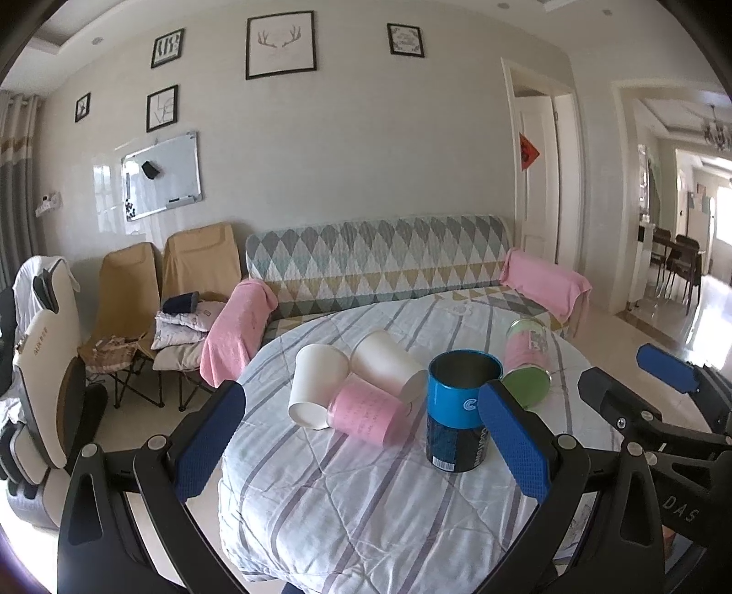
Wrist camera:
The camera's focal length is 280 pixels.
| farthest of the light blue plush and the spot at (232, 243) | no light blue plush in this image |
| range the blue-and-black can-shaped cup at pixel (460, 411) to the spot at (519, 165) | 207.5 centimeters |
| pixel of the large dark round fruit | not visible |
| real distance the spot at (287, 444) to the spot at (450, 123) | 183.6 centimeters |
| round table position in the image | (366, 503) |
| camera depth of the spot at (350, 516) | 18.8 centimeters |
| Euclidean the spot at (503, 241)–the pink cup at pixel (366, 411) | 163.2 centimeters |
